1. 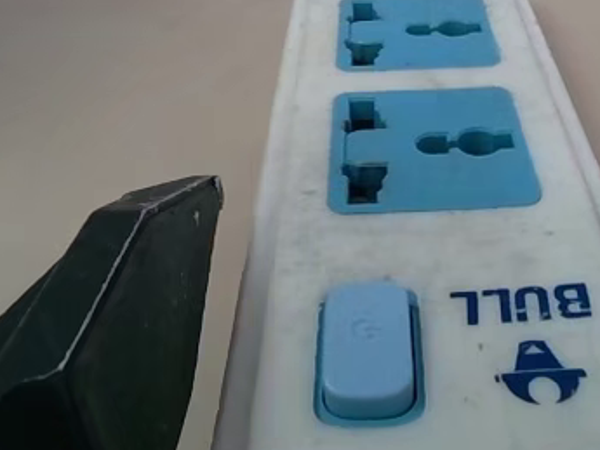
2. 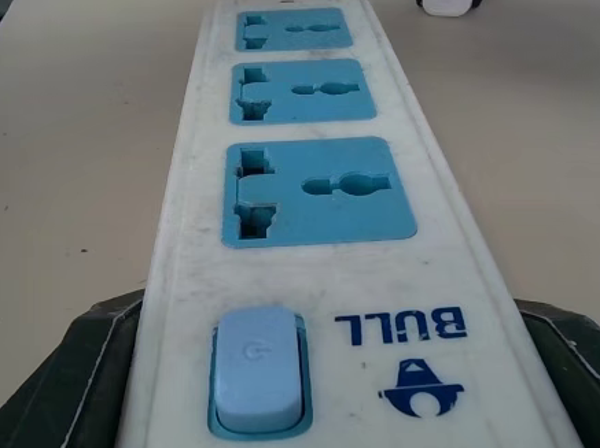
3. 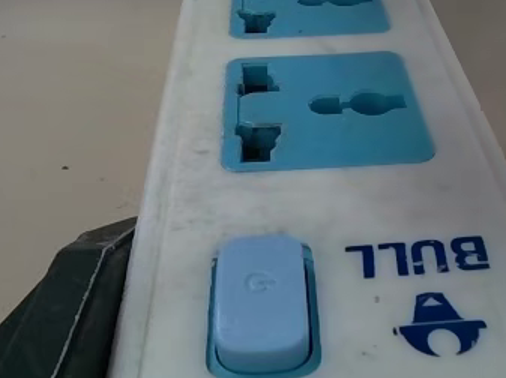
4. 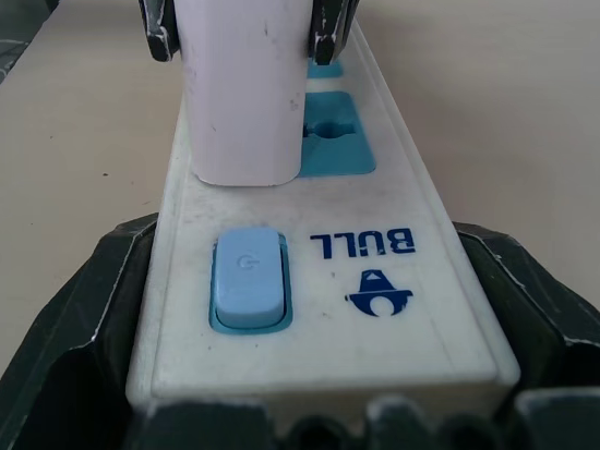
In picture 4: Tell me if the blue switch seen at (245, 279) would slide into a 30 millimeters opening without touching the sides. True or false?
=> true
